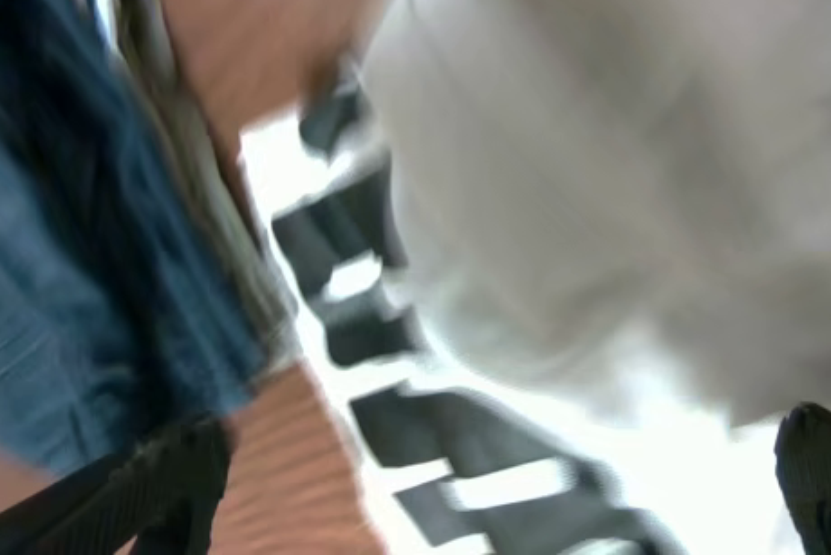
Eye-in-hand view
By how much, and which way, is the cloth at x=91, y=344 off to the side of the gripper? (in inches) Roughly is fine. About 6 inches to the left, I think.
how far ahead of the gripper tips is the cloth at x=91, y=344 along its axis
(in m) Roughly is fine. About 0.10 metres.
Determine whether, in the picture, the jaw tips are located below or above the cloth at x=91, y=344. The jaw tips appear below the cloth at x=91, y=344 in the picture.
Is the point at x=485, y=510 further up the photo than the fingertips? No.
